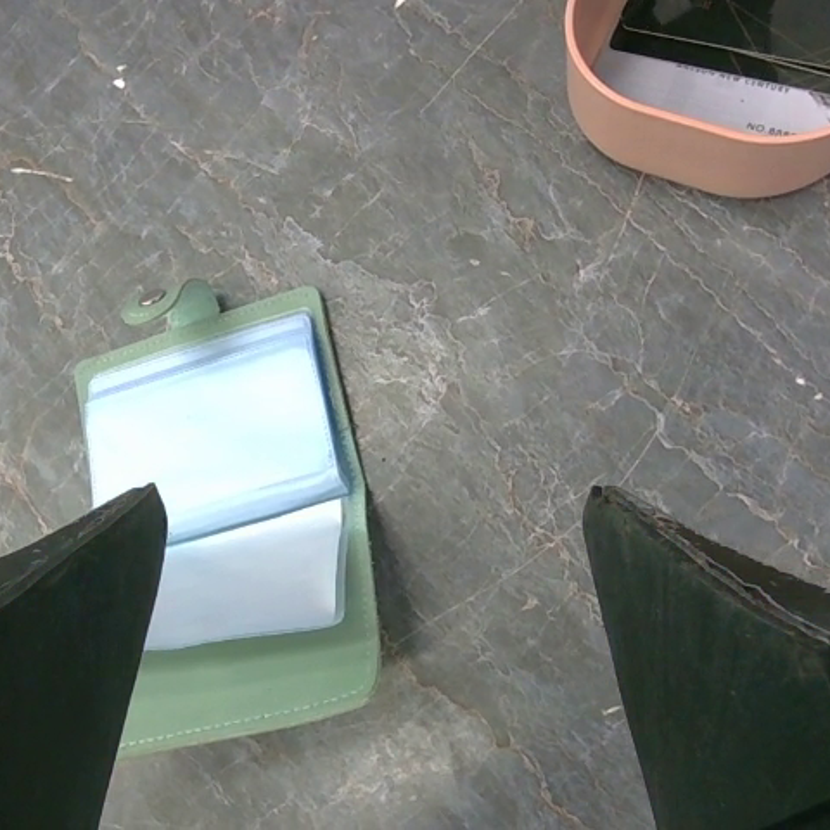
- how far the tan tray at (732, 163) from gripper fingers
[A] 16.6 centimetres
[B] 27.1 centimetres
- A
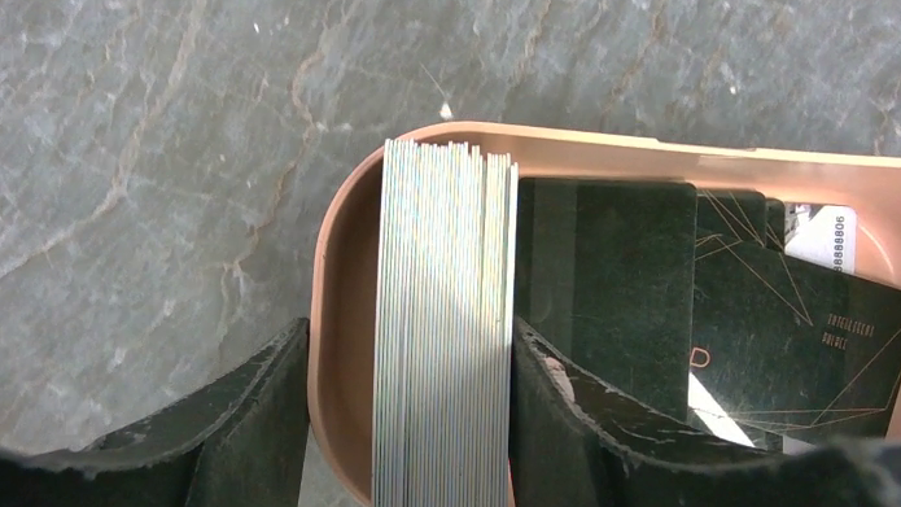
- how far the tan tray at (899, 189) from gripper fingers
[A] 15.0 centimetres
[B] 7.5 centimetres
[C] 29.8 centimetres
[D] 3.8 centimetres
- A
